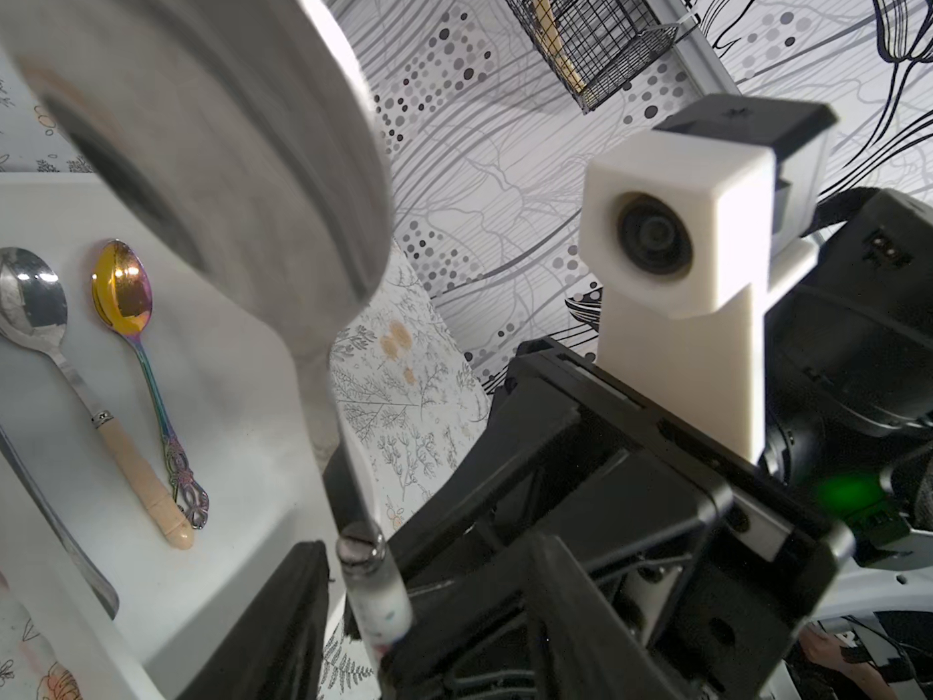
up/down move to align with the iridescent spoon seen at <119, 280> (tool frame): Down 2.2 centimeters.
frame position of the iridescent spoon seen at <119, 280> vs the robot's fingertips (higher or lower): Higher.
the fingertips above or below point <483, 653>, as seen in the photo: Above.
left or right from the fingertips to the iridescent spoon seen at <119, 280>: Left.
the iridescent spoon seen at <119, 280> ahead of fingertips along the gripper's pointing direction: 18.0 centimeters.
